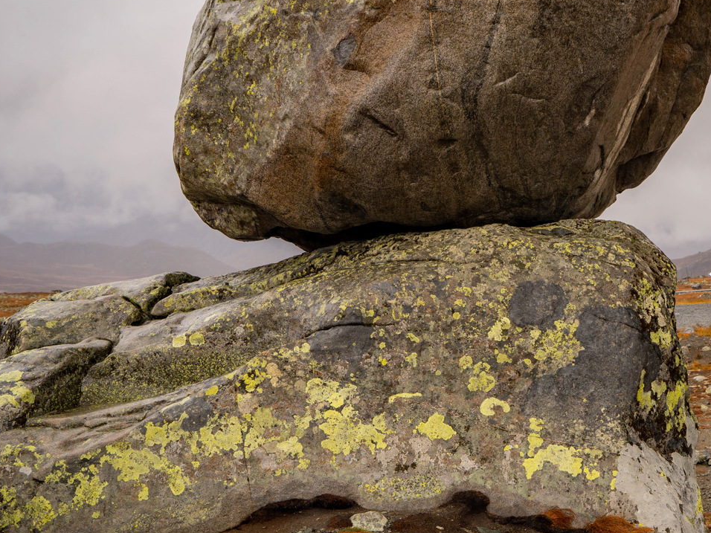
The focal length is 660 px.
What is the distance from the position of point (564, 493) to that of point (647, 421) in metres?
1.38

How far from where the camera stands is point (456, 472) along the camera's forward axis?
723cm

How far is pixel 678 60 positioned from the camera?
9927 mm

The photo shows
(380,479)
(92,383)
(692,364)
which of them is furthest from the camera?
(692,364)

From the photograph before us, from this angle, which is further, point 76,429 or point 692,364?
point 692,364

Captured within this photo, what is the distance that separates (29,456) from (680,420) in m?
7.30

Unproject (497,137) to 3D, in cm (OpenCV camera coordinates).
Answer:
(184, -167, 831)

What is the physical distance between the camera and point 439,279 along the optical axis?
26.3 feet

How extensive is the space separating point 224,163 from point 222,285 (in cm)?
184

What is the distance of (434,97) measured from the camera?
7.95 metres

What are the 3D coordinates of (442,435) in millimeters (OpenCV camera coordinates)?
(967, 1830, 7399)

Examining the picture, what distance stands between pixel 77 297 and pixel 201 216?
6.96 ft

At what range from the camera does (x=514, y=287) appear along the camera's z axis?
7769mm

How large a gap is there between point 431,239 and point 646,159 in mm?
5556

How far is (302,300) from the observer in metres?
8.51

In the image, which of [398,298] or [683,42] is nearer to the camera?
[398,298]

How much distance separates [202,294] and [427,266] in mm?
3608

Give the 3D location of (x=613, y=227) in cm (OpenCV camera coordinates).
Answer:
(367, -55, 904)

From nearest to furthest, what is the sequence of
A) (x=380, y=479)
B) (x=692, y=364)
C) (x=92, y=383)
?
(x=380, y=479) → (x=92, y=383) → (x=692, y=364)

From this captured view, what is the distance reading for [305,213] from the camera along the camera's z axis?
953 cm

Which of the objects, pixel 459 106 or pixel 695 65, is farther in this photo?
pixel 695 65

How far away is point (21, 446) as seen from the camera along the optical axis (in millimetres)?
7770

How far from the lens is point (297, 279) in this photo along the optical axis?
30.9 ft
